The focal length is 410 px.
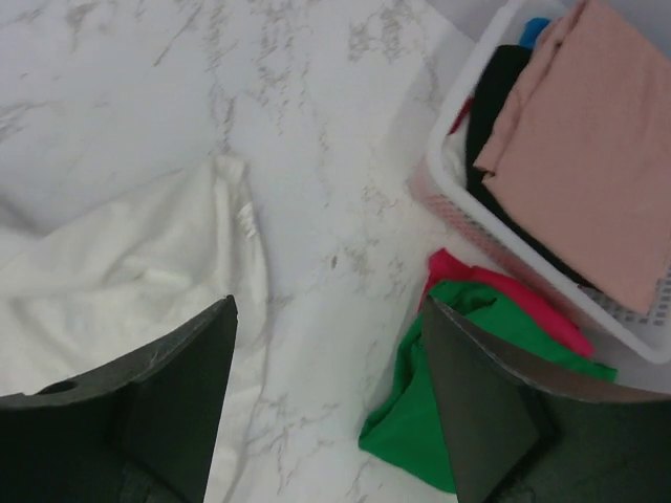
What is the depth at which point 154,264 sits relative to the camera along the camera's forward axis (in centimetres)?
35.0

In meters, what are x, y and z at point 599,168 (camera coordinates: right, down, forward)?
(0.263, -0.084, 0.401)

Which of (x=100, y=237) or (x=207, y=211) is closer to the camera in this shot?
(x=100, y=237)

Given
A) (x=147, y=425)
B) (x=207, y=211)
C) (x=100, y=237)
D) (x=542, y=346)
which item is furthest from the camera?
(x=542, y=346)

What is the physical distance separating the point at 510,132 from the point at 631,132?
0.136 meters

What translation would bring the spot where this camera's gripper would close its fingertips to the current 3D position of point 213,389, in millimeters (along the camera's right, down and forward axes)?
(-33, 19, -29)

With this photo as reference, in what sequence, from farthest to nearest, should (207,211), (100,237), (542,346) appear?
(542,346)
(207,211)
(100,237)

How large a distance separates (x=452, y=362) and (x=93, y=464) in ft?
0.281

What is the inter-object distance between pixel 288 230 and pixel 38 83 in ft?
0.796

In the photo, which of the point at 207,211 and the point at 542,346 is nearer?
the point at 207,211

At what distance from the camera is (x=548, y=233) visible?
0.389 meters

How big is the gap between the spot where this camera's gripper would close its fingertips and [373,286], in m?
0.273

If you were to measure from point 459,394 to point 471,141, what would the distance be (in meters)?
0.342

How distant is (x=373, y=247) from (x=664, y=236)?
31.5cm

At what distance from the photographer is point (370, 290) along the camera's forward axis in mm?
416

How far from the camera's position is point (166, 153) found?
36.5 cm

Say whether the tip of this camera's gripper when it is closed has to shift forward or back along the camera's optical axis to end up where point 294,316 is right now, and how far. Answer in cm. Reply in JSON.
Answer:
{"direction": "forward", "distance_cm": 23.7}

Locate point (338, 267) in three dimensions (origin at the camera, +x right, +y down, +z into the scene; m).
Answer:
(0.005, 0.015, 0.407)

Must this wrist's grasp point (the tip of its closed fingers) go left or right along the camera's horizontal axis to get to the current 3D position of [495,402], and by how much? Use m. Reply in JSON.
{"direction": "right", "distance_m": 0.035}

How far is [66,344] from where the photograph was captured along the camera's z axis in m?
0.320

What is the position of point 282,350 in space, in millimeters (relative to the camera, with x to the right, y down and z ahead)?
(-47, 90, 378)

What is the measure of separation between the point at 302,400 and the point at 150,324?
0.151 metres

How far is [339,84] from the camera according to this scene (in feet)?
1.429

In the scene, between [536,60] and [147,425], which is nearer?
[147,425]

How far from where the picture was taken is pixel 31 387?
1.013 feet

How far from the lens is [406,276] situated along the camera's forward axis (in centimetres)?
43.2

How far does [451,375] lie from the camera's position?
0.114 m
